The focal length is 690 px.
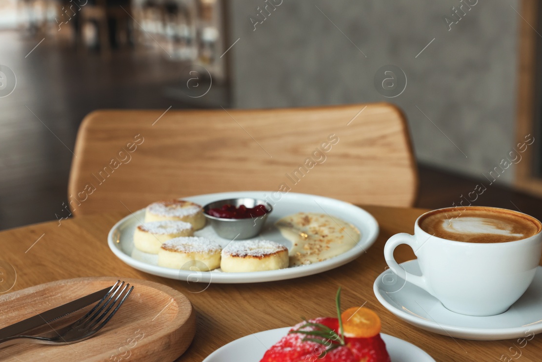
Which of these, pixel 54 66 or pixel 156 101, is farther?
pixel 54 66

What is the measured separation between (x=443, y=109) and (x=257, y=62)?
1676 millimetres

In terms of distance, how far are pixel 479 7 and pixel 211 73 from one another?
3.11 meters

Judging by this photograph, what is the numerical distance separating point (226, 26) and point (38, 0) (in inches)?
243

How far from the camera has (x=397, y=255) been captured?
817 mm

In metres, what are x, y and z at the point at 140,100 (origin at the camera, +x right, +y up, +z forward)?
(-1.11, 0.68, 5.86)

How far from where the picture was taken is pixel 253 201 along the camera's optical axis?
0.89 meters

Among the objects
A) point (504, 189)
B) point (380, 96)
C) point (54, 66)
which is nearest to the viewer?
point (504, 189)

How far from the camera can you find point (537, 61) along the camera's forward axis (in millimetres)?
3225

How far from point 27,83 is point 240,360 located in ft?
22.3

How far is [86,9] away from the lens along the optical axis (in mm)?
8657

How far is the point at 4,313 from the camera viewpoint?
0.66 metres

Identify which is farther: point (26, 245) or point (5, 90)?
point (5, 90)

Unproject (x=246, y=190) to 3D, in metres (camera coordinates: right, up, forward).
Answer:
(-0.04, -0.02, 1.25)

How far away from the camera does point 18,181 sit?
3.84 meters

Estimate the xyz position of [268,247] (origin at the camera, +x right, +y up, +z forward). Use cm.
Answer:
(0, -7, 75)

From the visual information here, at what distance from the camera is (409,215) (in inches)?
37.0

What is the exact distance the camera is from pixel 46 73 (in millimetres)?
7353

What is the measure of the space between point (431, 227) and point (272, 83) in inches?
168

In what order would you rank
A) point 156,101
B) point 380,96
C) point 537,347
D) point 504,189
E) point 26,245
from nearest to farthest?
point 537,347 → point 26,245 → point 504,189 → point 380,96 → point 156,101

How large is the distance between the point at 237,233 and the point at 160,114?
0.52 metres

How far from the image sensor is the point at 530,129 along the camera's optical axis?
3.30 meters

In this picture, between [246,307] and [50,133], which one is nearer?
[246,307]
